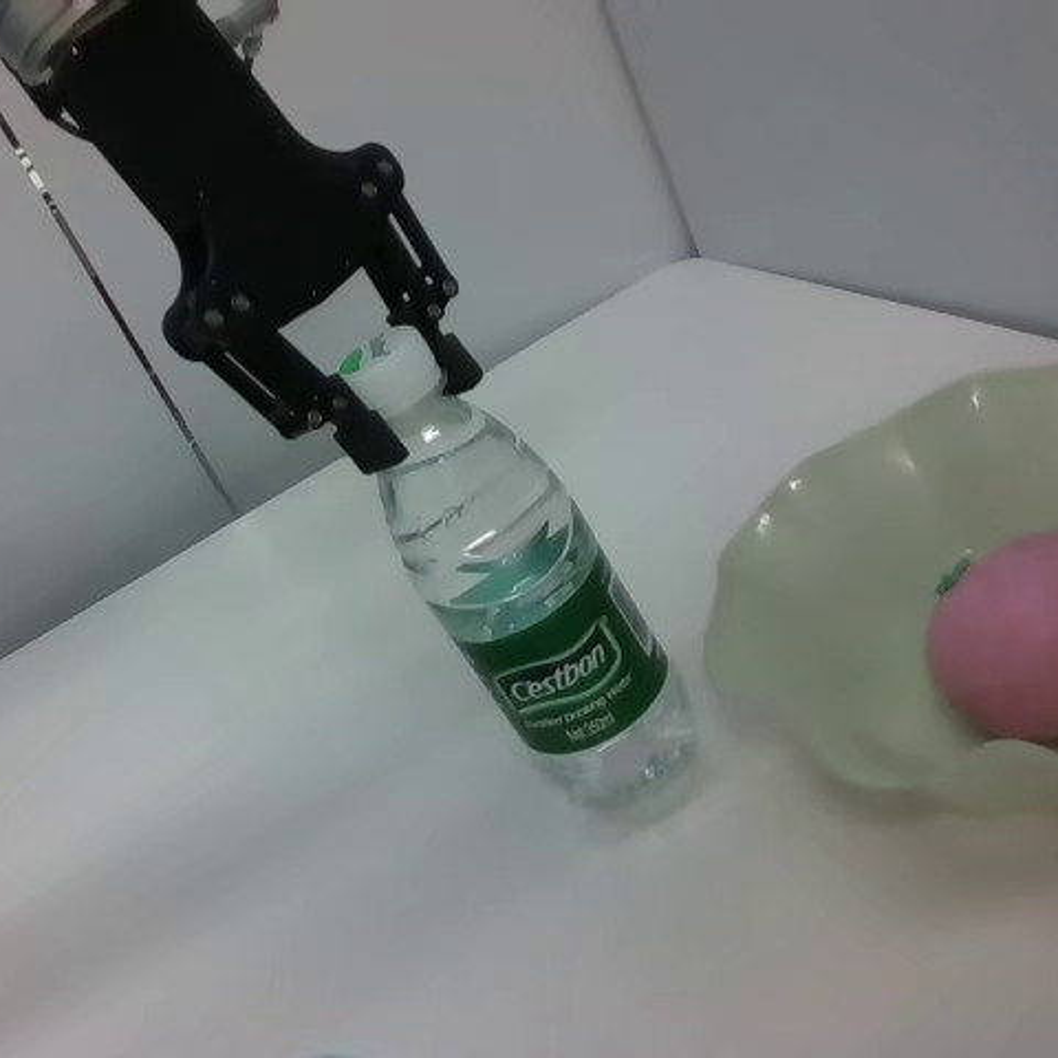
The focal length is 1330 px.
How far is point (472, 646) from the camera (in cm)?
43.9
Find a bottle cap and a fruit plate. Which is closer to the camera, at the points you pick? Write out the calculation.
Bottle cap: at (391, 373), depth ≈ 40.2 cm
Fruit plate: at (832, 578), depth ≈ 49.2 cm
Comparison: 40.2 < 49.2
Closer to the camera: bottle cap
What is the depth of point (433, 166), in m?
0.84
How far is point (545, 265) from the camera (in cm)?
88.5
